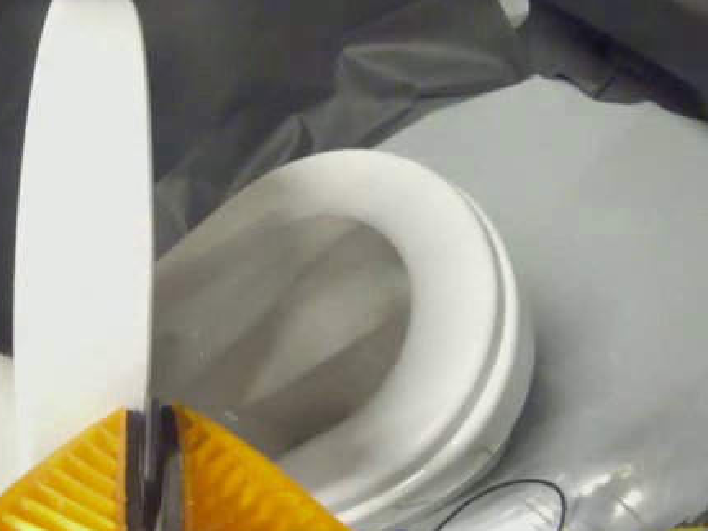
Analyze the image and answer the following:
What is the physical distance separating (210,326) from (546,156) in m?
0.685

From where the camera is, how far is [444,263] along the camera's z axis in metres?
0.350

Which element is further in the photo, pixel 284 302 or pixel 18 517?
pixel 284 302

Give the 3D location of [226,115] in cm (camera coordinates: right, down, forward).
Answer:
(-24.4, -34.4, 99.5)

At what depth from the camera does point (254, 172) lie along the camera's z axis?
1.089 meters

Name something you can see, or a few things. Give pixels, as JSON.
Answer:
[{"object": "seat ring", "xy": [453, 326]}]

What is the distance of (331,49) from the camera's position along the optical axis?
38.81 inches

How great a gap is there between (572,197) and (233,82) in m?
0.680

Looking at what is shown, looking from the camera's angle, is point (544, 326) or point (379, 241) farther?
point (544, 326)

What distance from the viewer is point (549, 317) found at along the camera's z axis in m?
0.735

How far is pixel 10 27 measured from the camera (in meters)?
0.642

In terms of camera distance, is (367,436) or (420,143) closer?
(367,436)

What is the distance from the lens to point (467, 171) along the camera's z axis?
96.4 centimetres

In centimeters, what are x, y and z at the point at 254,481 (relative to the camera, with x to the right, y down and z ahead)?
(-1.8, 5.6, 10.9)

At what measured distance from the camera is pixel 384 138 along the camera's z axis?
1120 mm

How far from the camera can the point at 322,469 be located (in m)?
0.306

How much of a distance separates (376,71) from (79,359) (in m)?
1.038

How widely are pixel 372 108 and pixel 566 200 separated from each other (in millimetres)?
488
